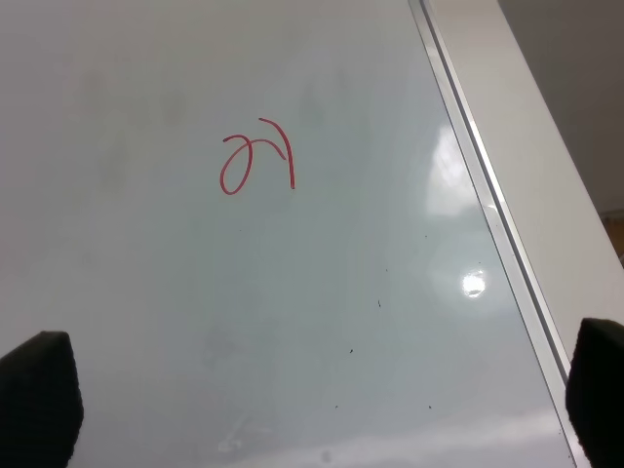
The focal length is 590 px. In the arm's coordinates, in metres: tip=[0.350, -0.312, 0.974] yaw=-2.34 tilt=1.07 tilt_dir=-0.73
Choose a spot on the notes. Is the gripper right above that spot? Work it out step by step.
Notes: at (251, 154)
Going straight down, the gripper lands: below the picture
Offset right in the picture ≈ -0.064 m
Offset up in the picture ≈ 0.289 m
Picture right, in the arm's axes = (cos(yaw), sin(yaw)) = (cos(-2.34), sin(-2.34)) = (-0.696, -0.718)
Picture up, in the arm's axes = (-sin(yaw), cos(yaw)) = (0.718, -0.696)
Move = offset right × picture right + offset up × picture up = -0.064 × (-0.696, -0.718) + 0.289 × (0.718, -0.696) = (0.252, -0.155) m
New position = tip + move = (0.350, -0.312) + (0.252, -0.155) = (0.602, -0.467) m
Distance to move = √(0.252² + (-0.155)²) = 0.296 m
Lined up (within 0.02 m)? 0.296 ≥ 0.02, so no
